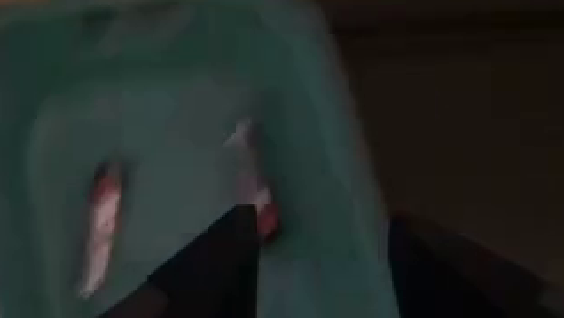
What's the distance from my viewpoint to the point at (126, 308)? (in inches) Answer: About 2.6 inches.
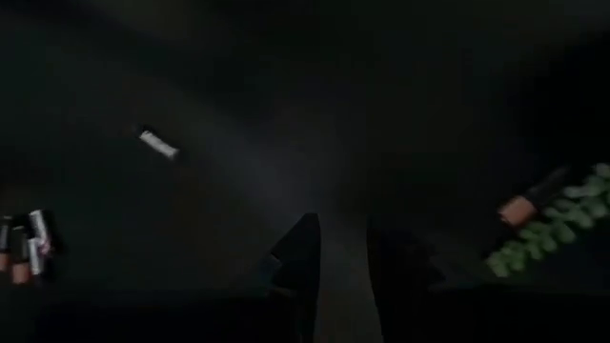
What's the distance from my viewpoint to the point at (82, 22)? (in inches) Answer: About 10.7 inches.
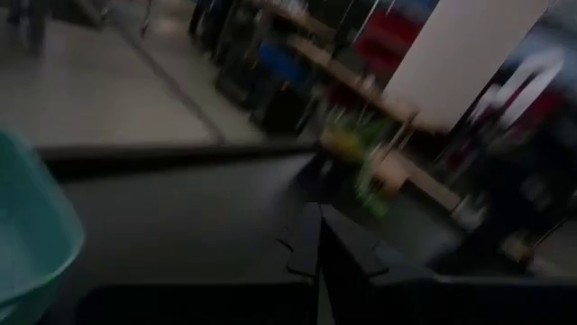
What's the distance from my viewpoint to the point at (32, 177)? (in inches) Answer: About 7.8 inches.
